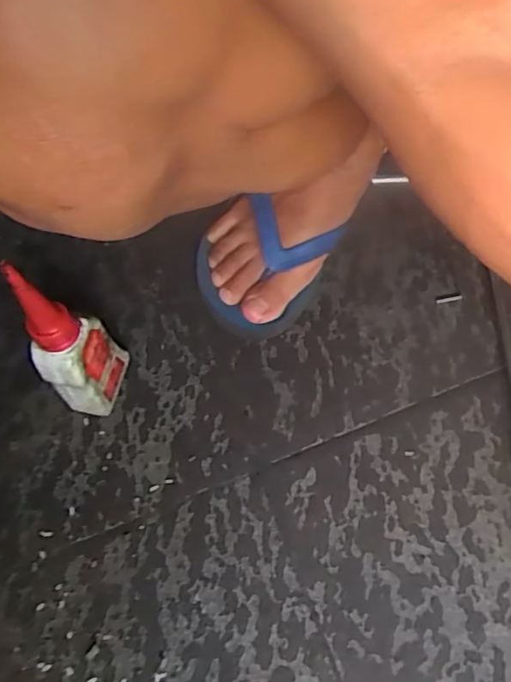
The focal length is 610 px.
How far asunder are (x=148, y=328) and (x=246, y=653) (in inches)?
10.38

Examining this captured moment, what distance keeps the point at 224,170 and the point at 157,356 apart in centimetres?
29.8

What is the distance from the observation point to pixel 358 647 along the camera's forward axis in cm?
43.1

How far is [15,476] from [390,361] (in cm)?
31.5

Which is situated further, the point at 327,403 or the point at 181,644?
the point at 327,403

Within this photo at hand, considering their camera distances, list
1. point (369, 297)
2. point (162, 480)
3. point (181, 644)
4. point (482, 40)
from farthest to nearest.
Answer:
point (369, 297), point (162, 480), point (181, 644), point (482, 40)

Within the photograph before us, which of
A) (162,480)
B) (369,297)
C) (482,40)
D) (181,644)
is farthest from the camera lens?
(369,297)

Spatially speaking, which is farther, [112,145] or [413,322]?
[413,322]

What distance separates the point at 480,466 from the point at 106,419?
0.299m

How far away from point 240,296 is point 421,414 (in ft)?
0.583

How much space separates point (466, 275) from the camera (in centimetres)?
53.5

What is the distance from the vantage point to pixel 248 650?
17.10 inches

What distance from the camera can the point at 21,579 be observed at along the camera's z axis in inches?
17.88

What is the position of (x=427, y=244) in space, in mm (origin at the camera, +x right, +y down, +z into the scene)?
(157, -88, 547)

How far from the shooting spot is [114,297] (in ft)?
1.762

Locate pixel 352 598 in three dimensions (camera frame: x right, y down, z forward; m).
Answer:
(0.070, 0.185, 0.442)

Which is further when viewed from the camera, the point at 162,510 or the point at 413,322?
the point at 413,322

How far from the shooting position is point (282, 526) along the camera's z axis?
464 millimetres

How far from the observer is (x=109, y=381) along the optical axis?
483mm

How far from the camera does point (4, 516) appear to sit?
479mm

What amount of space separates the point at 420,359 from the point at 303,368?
0.099m

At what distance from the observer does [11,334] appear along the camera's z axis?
1.849 ft

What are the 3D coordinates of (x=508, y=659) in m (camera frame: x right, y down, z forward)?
(0.176, 0.221, 0.424)
